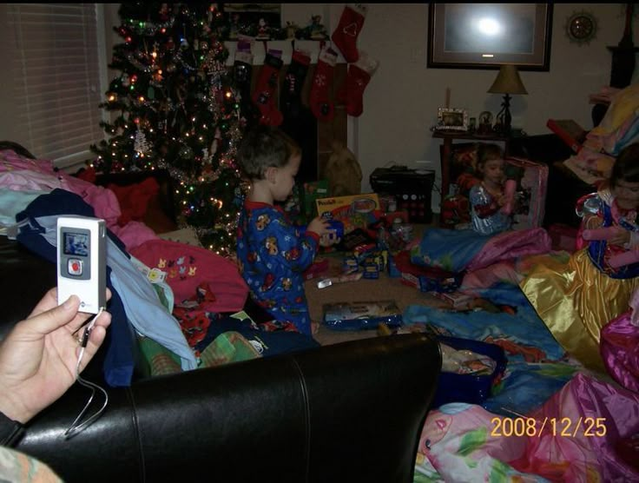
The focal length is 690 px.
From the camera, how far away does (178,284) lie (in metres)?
2.50

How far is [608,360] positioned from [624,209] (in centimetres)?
71

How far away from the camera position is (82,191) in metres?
2.55

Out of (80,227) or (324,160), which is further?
(324,160)

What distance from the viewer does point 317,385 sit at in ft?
4.61

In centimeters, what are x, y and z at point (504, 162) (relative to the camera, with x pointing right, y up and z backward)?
(126, 53, -464)

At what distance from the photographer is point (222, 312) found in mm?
2471

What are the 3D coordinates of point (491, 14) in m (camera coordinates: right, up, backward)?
(1.30, 1.71, -5.17)

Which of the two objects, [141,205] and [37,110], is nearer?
[141,205]

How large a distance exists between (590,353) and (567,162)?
184 centimetres

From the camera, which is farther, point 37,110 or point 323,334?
point 37,110

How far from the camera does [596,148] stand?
432cm

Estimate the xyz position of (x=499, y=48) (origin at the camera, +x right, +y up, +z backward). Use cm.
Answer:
(137, 147, -523)

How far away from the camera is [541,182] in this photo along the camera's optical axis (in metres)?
4.55

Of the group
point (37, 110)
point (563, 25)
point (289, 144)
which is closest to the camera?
point (289, 144)

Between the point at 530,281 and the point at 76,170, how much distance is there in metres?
2.95

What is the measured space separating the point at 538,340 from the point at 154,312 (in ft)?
6.36

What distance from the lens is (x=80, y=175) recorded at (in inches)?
134

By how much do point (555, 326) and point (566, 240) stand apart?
1508 millimetres

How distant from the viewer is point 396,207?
524cm

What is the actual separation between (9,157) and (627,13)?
438 centimetres

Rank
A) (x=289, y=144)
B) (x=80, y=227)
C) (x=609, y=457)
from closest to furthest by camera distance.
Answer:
(x=80, y=227)
(x=609, y=457)
(x=289, y=144)

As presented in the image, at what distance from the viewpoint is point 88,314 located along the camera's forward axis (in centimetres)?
101
